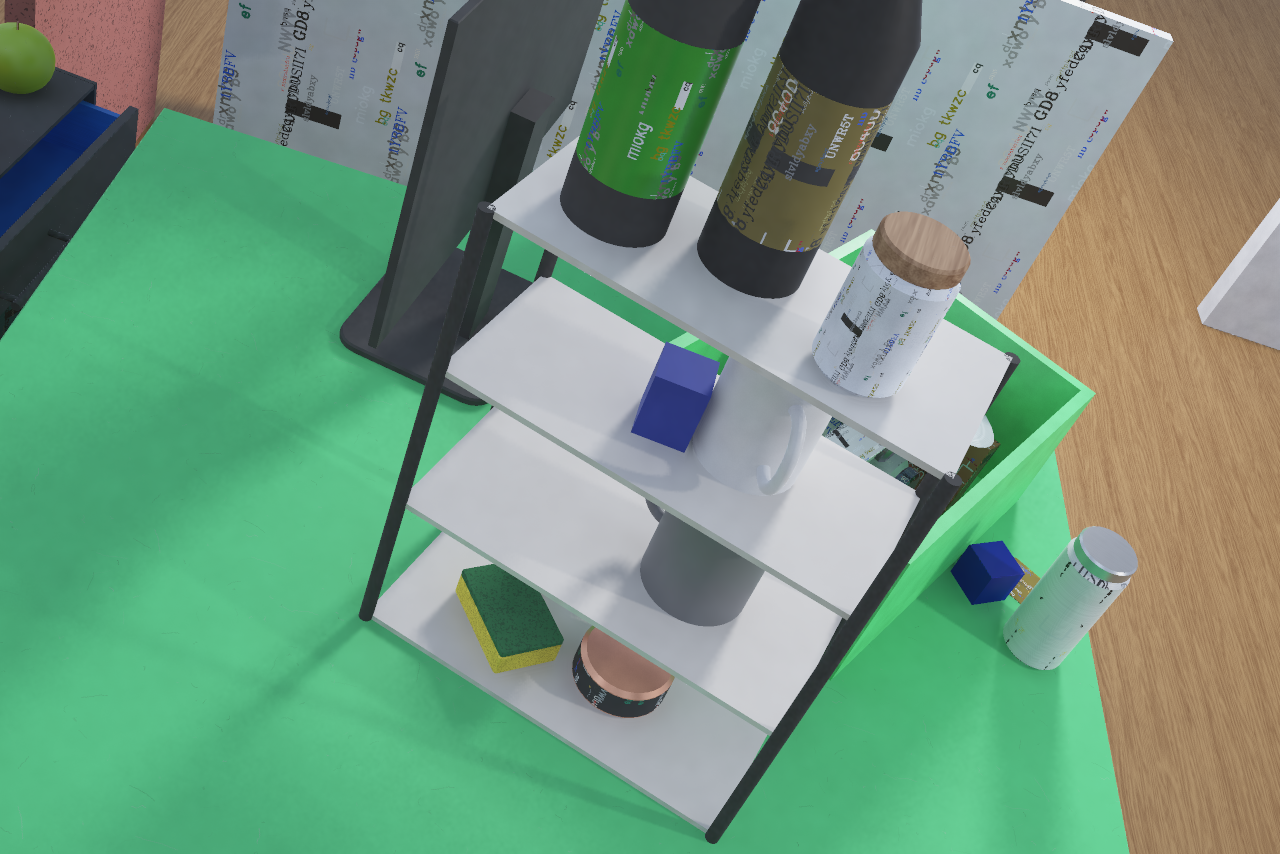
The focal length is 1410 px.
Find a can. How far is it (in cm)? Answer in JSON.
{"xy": [617, 677], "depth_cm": 117.5}
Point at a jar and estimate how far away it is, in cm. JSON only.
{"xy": [890, 304], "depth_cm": 83.5}
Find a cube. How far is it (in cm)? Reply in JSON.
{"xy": [987, 572], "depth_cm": 141.0}
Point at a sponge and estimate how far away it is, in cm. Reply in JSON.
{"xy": [508, 618], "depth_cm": 118.9}
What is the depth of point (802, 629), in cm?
113.0
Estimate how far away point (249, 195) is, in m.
1.54
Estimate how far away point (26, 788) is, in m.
0.99
